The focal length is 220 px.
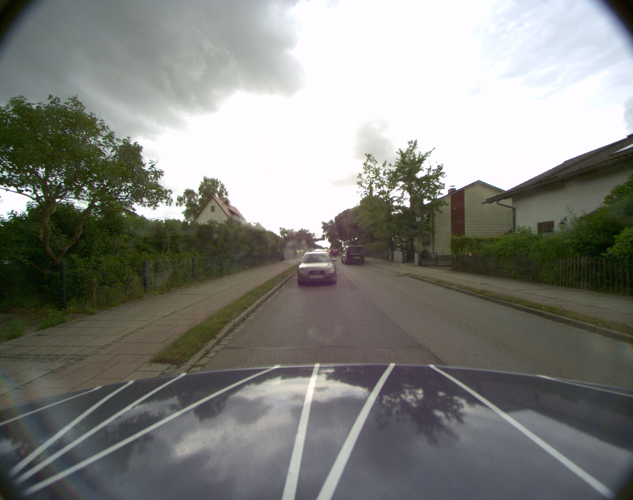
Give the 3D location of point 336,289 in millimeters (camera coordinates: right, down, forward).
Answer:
(761, 1519, 9188)

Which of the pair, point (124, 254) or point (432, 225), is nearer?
point (124, 254)

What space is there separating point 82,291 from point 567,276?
13.8m

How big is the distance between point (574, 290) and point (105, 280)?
44.6 ft

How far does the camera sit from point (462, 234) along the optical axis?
2454 centimetres

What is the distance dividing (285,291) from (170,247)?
565 cm

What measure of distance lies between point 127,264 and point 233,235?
8.01 metres

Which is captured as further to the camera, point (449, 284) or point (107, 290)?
point (449, 284)

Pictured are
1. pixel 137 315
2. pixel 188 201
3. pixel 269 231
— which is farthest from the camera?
pixel 188 201

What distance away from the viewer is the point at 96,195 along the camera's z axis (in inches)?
217

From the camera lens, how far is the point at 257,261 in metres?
18.3

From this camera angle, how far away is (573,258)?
279 inches

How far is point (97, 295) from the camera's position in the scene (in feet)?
18.1

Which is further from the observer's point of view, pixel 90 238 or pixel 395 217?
pixel 395 217

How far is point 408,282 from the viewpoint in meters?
10.8

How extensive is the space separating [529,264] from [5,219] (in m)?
16.9

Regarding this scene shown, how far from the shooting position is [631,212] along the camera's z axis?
6.34 metres

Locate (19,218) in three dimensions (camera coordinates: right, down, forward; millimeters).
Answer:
(-9639, -1105, 7196)

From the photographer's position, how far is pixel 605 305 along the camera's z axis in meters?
5.61

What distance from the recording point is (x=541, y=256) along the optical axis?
7954 millimetres

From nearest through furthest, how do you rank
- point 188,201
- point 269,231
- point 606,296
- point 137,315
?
point 137,315, point 606,296, point 269,231, point 188,201

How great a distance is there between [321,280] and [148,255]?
22.2 ft

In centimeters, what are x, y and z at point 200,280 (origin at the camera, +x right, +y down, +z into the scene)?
(-504, 121, 954)
